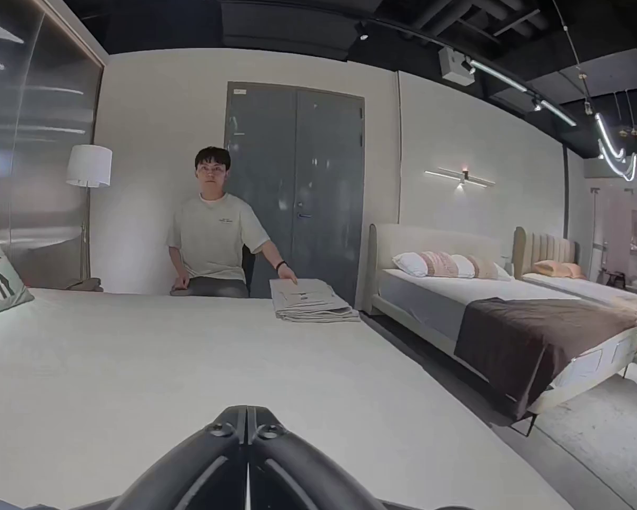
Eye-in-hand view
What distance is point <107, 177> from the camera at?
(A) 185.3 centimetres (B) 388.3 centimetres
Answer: A
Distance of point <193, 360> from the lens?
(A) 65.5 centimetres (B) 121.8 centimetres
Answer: A
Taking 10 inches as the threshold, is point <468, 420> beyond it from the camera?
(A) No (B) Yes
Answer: B
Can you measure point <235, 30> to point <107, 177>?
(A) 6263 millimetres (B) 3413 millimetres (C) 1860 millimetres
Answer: C
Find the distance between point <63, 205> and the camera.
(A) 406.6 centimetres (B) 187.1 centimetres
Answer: B
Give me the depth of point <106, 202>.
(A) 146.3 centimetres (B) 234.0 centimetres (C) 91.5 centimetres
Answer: B
